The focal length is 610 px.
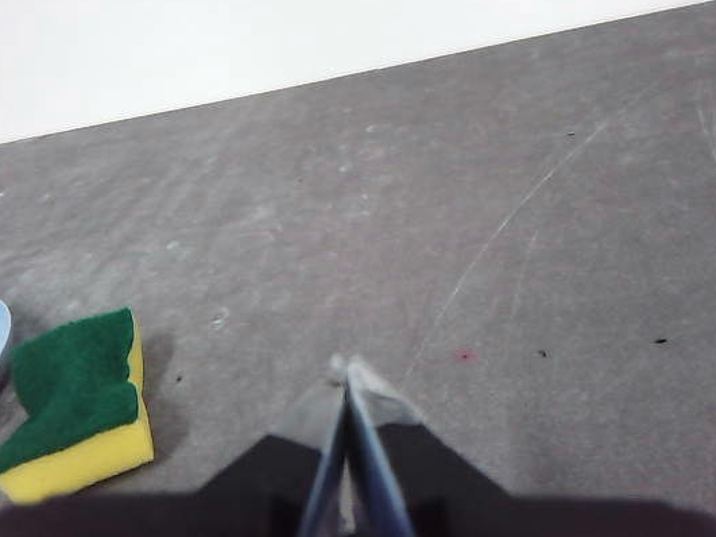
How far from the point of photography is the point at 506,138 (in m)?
0.506

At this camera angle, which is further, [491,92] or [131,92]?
[131,92]

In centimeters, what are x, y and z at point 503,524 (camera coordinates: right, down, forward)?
(1.3, 2.3, 5.6)

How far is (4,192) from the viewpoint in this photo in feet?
2.220

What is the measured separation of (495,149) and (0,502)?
1.332 ft

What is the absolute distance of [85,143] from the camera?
0.768 meters

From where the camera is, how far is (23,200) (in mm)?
641

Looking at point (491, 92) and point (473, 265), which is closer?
point (473, 265)

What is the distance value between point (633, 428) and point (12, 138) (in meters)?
0.887

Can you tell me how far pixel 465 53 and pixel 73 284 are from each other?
51.3 cm

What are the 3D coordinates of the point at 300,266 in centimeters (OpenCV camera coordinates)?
(-3.9, -0.1, 41.2)

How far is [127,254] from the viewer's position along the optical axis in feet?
1.590

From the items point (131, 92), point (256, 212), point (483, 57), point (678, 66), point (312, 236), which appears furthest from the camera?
point (131, 92)

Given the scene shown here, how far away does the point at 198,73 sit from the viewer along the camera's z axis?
78.0cm

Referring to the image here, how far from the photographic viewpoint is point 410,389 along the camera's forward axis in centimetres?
29.7

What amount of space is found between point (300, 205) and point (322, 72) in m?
0.340

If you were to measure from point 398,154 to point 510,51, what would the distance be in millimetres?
257

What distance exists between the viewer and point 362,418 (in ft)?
0.337

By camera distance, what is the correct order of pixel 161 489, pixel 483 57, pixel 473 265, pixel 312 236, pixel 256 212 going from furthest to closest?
pixel 483 57 > pixel 256 212 > pixel 312 236 > pixel 473 265 > pixel 161 489

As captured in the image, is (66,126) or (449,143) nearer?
(449,143)

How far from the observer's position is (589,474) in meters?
0.240

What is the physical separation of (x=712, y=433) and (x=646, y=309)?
0.078 metres

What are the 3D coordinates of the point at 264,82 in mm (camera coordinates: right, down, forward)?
(-120, -239, 780)
